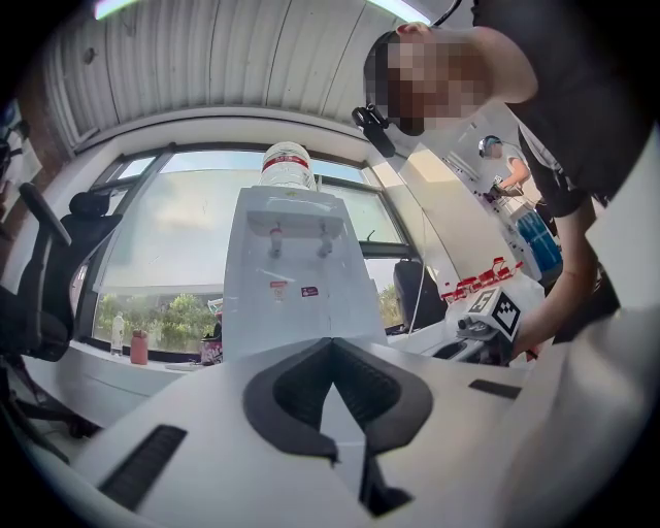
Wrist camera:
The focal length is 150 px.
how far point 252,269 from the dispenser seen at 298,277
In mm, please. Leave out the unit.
93

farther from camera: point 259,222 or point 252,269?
point 259,222

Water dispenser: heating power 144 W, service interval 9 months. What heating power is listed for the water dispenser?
The listed heating power of the water dispenser is 144 W.

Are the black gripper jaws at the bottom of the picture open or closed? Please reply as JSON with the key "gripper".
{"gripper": "closed"}

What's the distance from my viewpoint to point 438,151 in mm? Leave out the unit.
2076

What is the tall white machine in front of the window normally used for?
It is normally used for dispensing drinking water.

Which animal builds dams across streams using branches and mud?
Beavers build dams across streams using branches and mud.

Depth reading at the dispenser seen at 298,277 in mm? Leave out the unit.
315

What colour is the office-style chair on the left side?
The chair on the left is black.

